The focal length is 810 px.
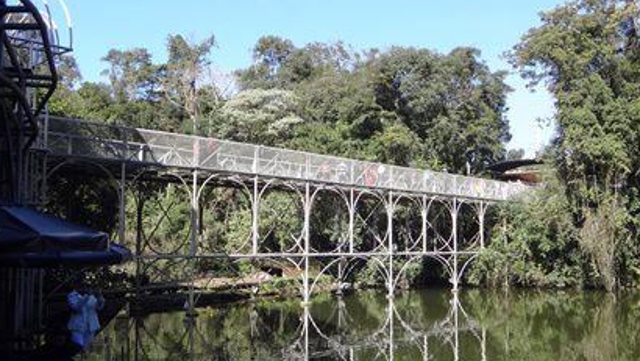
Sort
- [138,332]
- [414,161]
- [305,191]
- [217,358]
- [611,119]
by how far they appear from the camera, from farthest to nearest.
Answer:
[414,161] > [611,119] > [305,191] > [138,332] > [217,358]

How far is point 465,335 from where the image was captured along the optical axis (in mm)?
19760

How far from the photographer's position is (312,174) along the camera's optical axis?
81.3 feet

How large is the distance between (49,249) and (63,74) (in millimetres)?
47898

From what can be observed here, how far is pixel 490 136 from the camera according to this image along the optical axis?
3999 cm

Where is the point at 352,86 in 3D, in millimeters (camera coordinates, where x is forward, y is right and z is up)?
(40103, 1582, 4635)

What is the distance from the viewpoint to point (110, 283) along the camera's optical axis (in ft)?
80.8

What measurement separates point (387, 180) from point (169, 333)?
11253 mm

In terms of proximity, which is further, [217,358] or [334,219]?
[334,219]

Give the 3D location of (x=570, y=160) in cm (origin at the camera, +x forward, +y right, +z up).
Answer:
(3062, 947, 77)

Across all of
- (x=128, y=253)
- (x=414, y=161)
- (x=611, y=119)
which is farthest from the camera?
(x=414, y=161)

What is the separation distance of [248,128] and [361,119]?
5904mm

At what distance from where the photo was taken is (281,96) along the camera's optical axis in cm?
4168

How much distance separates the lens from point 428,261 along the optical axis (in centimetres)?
3570

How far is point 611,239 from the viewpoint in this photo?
1185 inches

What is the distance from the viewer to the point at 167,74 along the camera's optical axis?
1876 inches

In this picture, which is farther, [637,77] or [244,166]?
[637,77]

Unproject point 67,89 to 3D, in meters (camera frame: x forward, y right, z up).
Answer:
(43.68, -13.52, 4.86)

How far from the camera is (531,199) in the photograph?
33.0m

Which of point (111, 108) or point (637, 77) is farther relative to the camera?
point (111, 108)

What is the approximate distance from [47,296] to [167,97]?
30546 mm

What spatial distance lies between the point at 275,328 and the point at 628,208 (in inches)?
659

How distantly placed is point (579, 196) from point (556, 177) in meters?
1.22
